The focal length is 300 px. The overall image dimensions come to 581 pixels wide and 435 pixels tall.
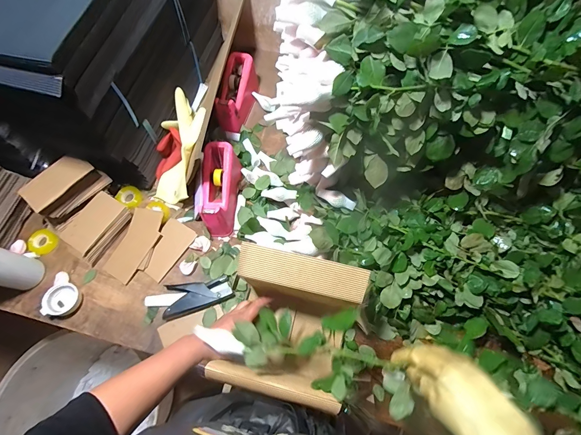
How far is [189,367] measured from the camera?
47.6 centimetres

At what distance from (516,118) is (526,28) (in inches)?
5.01

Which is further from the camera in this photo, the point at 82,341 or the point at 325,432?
the point at 82,341

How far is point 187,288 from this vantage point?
64.2 centimetres

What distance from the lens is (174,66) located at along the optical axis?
73.2 centimetres

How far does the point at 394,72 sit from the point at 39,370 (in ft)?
4.847

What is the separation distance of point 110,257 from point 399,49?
0.724m

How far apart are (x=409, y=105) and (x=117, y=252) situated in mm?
692

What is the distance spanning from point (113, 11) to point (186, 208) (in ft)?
1.324

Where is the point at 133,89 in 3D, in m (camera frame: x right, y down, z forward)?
(-0.329, -0.268, 0.622)

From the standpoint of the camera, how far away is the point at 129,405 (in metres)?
0.403

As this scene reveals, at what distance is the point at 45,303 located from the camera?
0.634m

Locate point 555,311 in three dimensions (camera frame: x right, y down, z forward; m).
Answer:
(0.472, 0.168, 0.528)

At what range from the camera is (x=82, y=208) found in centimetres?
69.8

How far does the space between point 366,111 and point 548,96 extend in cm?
27.8

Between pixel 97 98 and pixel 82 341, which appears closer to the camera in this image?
pixel 97 98

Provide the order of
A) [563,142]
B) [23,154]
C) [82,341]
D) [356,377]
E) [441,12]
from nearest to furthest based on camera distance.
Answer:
[441,12]
[563,142]
[356,377]
[23,154]
[82,341]

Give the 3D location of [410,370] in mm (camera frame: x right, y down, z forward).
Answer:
(171, 218, 423)

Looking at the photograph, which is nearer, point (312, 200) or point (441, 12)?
point (441, 12)

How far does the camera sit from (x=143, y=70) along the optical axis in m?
0.630

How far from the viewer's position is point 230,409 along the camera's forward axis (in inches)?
17.82

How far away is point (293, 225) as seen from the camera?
0.682 metres

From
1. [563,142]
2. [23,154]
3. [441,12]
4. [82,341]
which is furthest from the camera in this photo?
[82,341]
